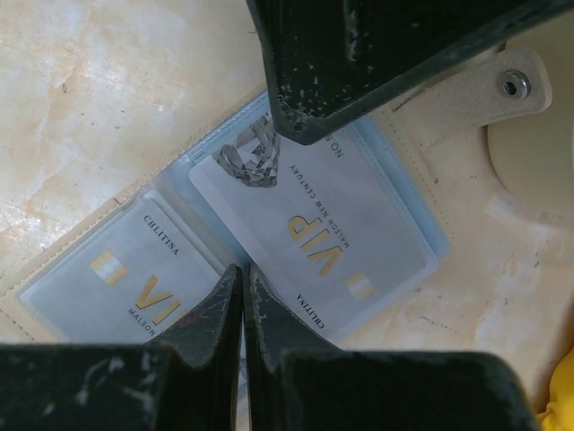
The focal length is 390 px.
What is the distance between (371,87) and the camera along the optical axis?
8.0 centimetres

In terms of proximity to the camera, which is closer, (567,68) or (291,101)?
(291,101)

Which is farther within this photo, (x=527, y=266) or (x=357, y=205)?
(x=527, y=266)

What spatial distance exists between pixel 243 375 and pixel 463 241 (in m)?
0.110

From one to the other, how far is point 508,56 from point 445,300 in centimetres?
10.4

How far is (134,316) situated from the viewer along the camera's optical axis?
0.450 feet

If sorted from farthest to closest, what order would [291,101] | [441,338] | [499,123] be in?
[441,338], [499,123], [291,101]

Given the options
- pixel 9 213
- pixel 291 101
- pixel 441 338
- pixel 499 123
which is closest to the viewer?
pixel 291 101

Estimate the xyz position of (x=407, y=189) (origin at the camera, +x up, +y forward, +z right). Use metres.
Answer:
(0.010, 0.153, 0.046)

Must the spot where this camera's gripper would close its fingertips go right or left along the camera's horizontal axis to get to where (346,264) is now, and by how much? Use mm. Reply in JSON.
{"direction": "right", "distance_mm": 40}

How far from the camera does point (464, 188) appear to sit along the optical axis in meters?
0.172

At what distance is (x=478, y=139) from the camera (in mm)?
169

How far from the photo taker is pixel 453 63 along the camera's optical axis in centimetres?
6.5

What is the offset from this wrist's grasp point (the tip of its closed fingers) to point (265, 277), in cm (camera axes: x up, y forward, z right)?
(-0.2, -0.2, 0.9)

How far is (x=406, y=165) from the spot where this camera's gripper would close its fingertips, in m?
0.079

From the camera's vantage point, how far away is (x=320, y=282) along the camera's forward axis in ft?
0.497

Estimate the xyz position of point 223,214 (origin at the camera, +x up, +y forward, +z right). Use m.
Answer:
(0.000, 0.137, -0.023)

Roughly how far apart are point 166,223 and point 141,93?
46mm

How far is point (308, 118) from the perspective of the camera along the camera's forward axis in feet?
0.318

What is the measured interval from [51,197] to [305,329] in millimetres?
102

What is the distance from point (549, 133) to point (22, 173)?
177mm

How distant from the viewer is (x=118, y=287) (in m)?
0.134

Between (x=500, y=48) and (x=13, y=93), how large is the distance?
0.176m

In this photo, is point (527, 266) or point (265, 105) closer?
point (265, 105)

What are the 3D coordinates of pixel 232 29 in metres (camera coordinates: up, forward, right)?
(0.065, 0.135, -0.019)

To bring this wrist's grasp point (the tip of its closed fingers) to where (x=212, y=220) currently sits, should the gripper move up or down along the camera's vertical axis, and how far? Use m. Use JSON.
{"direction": "up", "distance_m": 0.020}

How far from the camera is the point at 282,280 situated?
5.83 inches
